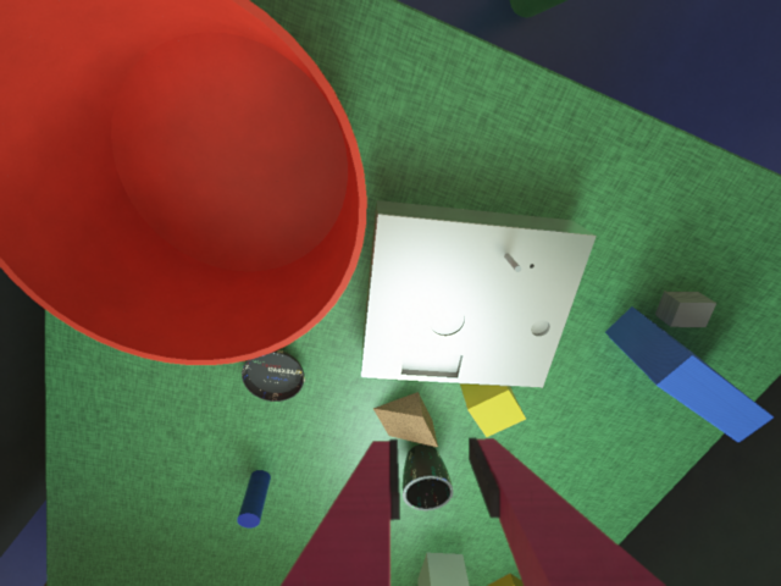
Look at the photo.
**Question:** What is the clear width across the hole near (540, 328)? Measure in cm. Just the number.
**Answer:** 2

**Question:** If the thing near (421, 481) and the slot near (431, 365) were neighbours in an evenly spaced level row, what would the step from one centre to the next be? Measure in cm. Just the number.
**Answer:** 19

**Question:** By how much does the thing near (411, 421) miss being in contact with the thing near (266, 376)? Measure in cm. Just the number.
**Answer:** 9

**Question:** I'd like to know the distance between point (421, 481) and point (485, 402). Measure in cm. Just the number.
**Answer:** 17

